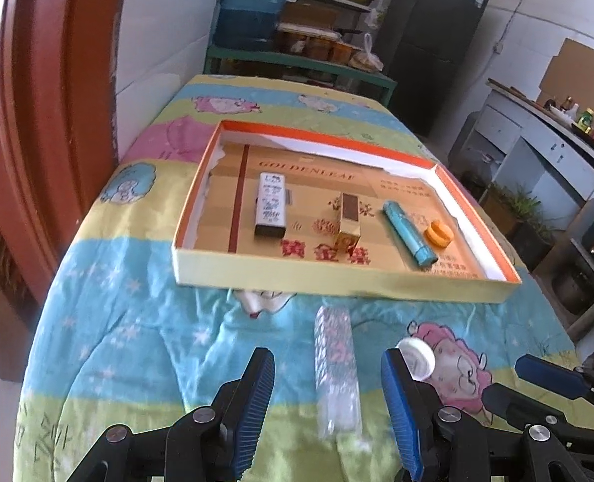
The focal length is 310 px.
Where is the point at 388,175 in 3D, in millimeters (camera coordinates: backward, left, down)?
(-393, -120, -90)

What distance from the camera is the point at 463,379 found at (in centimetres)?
18.2

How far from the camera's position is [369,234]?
0.279m

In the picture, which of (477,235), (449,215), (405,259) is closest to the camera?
(405,259)

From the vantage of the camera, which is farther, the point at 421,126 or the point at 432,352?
the point at 421,126

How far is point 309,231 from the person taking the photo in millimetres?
265

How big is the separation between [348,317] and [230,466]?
13.6 centimetres

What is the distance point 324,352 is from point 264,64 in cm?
197.0

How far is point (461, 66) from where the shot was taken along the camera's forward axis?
2.012 m

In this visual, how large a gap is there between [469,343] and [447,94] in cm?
257.6

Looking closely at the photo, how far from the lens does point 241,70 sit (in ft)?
5.615

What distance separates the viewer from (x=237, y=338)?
175 millimetres

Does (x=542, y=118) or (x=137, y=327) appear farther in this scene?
(x=542, y=118)

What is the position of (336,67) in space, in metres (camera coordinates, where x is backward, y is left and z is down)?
(-1.128, -0.142, -0.727)

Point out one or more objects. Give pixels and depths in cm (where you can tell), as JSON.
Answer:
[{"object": "clear plastic rectangular case", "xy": [336, 373]}, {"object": "teal cylindrical tube", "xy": [408, 233], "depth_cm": 27.8}, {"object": "white rectangular box", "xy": [269, 204], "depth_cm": 26.0}, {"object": "orange bottle cap", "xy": [439, 235], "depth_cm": 30.3}, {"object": "gold rectangular box", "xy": [348, 219], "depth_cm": 25.8}]

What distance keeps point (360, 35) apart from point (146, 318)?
7.961 feet

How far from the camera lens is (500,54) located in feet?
5.376

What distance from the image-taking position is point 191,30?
0.581 meters
